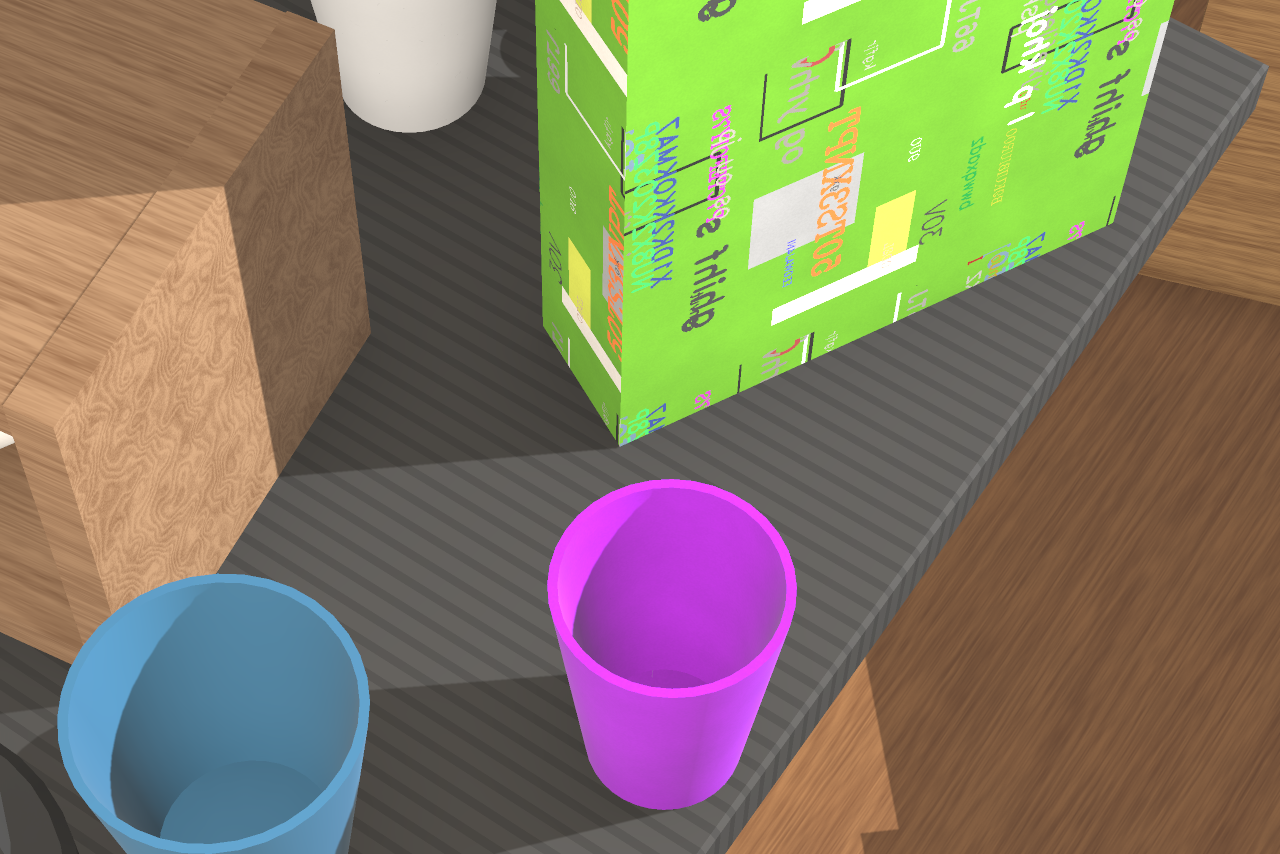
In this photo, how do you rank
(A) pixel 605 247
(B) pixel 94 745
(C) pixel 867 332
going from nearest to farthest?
(B) pixel 94 745 → (A) pixel 605 247 → (C) pixel 867 332

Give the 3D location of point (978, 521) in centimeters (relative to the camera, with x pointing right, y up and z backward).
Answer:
(23.8, -6.6, -189.3)

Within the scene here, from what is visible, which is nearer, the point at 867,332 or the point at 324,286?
the point at 324,286

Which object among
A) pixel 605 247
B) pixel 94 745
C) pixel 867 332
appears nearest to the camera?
pixel 94 745

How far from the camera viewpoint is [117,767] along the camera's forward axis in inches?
32.17

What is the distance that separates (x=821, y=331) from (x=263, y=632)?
0.795 feet

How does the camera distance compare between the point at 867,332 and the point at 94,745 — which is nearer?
the point at 94,745

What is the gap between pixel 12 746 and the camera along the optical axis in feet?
2.877

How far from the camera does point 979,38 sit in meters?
0.851

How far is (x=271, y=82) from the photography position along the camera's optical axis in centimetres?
81.5

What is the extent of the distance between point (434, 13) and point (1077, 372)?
3.581 ft

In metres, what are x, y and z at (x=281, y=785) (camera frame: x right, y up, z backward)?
(-0.115, -0.115, -0.867)

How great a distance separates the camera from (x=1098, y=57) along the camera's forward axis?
897 millimetres

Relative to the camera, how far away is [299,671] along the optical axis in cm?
82.4

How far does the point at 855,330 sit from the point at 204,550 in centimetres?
24.4

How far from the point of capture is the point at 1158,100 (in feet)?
3.378

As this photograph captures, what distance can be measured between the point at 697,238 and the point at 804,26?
0.298 feet

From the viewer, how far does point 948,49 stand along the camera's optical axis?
846 millimetres

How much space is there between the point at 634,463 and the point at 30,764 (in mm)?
228

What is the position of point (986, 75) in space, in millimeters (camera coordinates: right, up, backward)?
(112, 114, -870)

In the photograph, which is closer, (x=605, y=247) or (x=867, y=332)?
(x=605, y=247)

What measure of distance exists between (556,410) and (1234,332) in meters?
1.135

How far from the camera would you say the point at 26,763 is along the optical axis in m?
0.874
